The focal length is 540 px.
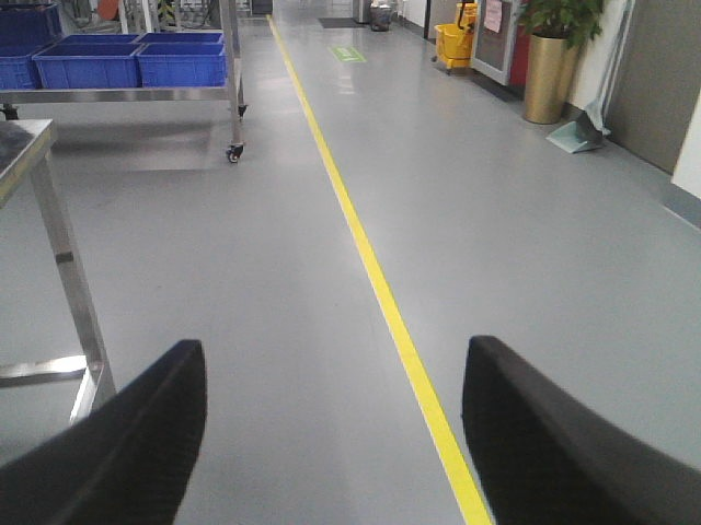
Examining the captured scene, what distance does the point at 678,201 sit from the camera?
2.419 meters

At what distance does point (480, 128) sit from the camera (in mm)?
3420

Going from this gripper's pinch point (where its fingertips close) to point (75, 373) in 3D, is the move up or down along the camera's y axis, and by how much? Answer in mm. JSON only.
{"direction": "down", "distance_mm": 282}

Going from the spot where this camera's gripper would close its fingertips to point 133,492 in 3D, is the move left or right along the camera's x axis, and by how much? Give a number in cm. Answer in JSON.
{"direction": "left", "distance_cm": 3.0}

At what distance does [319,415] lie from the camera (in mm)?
1394

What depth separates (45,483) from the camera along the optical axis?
0.066 metres

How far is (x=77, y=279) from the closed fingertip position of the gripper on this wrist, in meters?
1.162

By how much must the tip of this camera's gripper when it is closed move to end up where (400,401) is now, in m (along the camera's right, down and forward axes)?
(0.160, 0.402, 1.317)

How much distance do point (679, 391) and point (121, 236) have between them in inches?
77.41

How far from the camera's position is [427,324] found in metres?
1.724

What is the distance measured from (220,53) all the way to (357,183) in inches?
39.11

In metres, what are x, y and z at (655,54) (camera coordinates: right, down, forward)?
(1.637, -0.963, 2.838)

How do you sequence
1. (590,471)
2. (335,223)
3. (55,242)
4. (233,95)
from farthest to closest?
(233,95) → (335,223) → (55,242) → (590,471)

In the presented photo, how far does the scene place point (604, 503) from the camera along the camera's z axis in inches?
2.59

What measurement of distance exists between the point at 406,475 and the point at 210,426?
1.619 ft

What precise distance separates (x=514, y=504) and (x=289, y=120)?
348.6 cm

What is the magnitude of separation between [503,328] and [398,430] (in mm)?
551

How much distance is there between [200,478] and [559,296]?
1.292m

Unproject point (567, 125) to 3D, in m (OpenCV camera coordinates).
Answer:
(1.376, -0.689, 3.297)

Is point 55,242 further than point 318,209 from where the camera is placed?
No

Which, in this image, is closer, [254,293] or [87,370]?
[87,370]

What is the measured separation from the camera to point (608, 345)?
65.39 inches

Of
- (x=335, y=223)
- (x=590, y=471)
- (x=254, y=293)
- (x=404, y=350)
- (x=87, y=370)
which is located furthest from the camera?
(x=335, y=223)

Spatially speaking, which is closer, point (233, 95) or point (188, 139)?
point (233, 95)

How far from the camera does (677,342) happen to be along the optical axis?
5.491 feet

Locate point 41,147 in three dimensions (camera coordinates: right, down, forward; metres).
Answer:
(-0.504, -0.155, 0.920)

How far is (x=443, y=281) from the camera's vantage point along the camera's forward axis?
1.935 m
